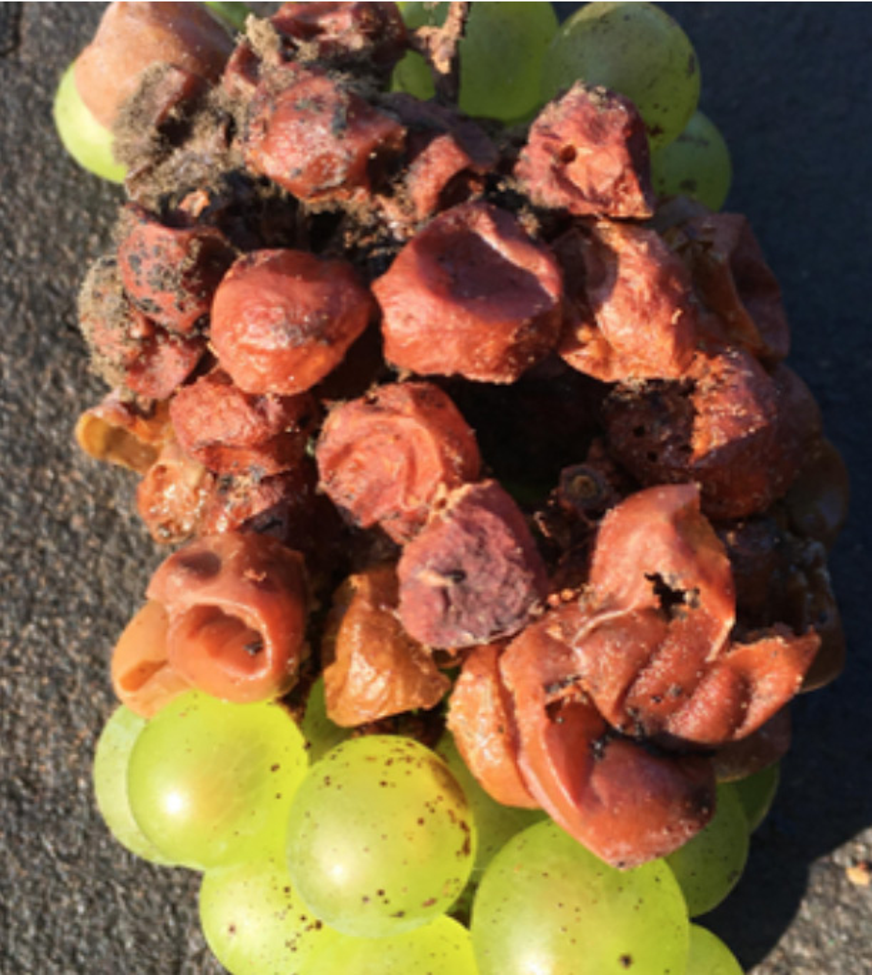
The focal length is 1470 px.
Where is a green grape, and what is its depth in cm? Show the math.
Pixel: (380, 837)
Edge pixels: (368, 935), (391, 737)
Span in pixels = √((391 - 368)² + (935 - 737)²) = 199 px
True span ≈ 1.8 cm
Depth = focal length × true span / span in pixels = 1470 × 1.8 / 199 = 13.3 cm
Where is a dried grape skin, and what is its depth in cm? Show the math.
Pixel: (674, 631)
Edge pixels: (608, 514), (734, 740)
Span in pixels = √((734 - 608)² + (740 - 514)²) = 259 px
True span ≈ 2.2 cm
Depth = focal length × true span / span in pixels = 1470 × 2.2 / 259 = 12.5 cm
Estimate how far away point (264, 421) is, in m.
0.13
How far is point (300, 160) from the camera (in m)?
0.13
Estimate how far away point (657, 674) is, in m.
0.12
